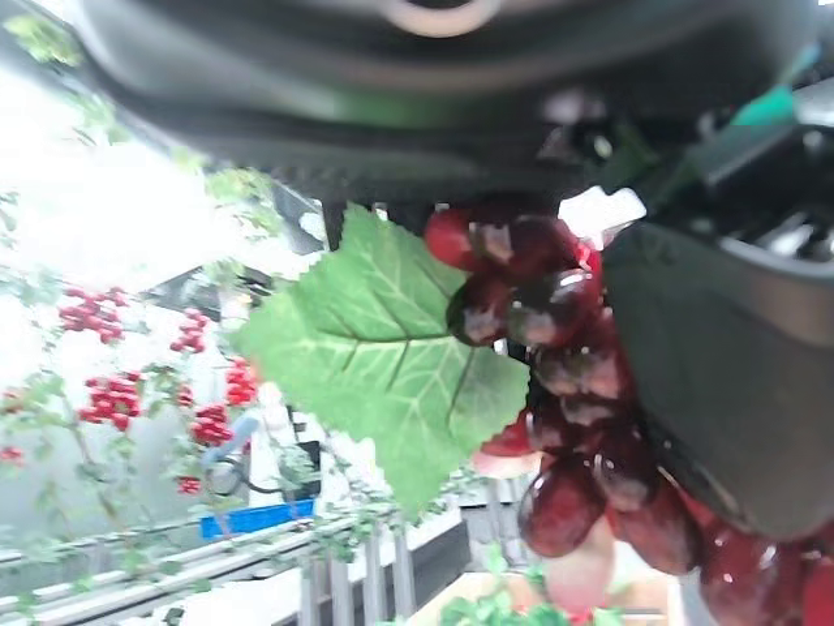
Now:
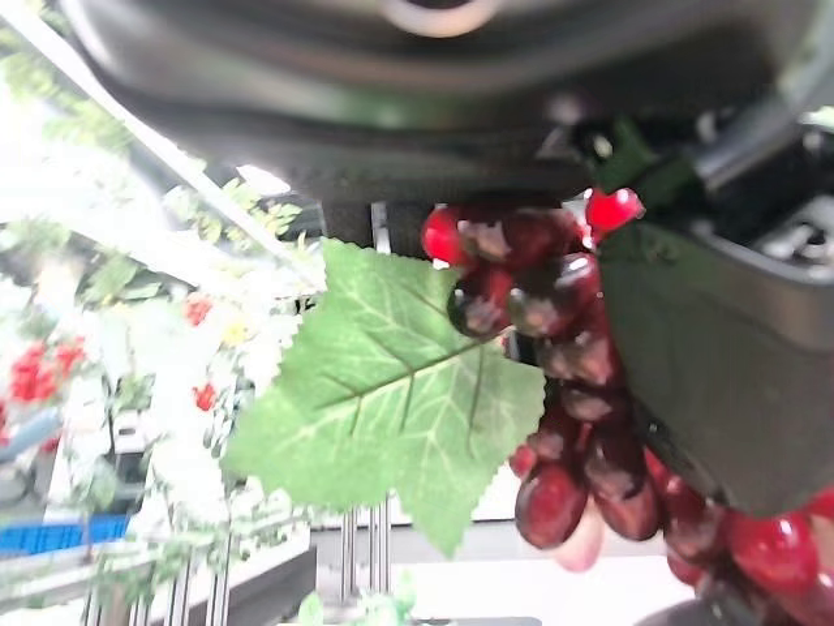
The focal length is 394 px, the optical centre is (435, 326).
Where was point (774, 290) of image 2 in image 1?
on the gripper
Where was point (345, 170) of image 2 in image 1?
on the gripper
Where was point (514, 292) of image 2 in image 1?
moved
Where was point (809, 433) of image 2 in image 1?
on the gripper
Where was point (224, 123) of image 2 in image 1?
on the gripper
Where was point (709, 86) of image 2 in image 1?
on the gripper
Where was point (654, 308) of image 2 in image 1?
on the gripper
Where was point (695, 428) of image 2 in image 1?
on the gripper
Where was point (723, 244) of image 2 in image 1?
on the gripper
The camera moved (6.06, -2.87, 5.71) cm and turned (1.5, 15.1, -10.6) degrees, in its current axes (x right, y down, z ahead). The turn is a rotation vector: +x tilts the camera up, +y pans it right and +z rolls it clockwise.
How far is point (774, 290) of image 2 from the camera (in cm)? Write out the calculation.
Same point in image 1: it moves with the camera, so can't triangulate
Depth by eye ≈ 5.0 cm
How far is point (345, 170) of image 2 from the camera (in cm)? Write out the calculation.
Same point in image 1: it moves with the camera, so can't triangulate
Depth by eye ≈ 6.7 cm
